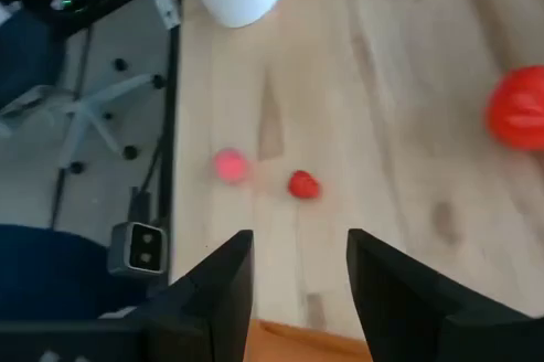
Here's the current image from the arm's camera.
### If the gripper pushed the red tomato-like ball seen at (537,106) sideways away from itself, which way would the red tomato-like ball slide, left or right, from the camera's view?
[A] left
[B] right
B

### Because of the red tomato-like ball, which side of the frame is the risky lane, left or right?
[A] right
[B] left
A

